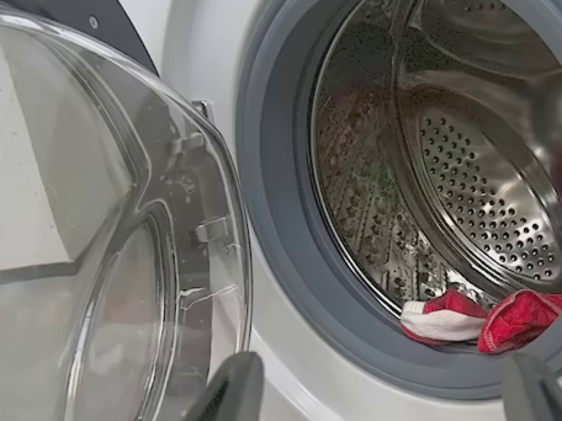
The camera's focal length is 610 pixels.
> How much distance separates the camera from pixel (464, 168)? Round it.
By my estimate, pixel (464, 168) is 32 in from the camera.
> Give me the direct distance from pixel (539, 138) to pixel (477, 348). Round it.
The Euclidean distance from pixel (539, 138) to pixel (477, 348) measures 14 in.
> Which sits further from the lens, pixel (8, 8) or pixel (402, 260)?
Looking at pixel (402, 260) and pixel (8, 8), the one further back is pixel (402, 260).
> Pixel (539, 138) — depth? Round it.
Looking through the camera, pixel (539, 138) is about 29 in away.
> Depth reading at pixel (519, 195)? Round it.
Relative to the camera, pixel (519, 195) sits at a depth of 30 in.
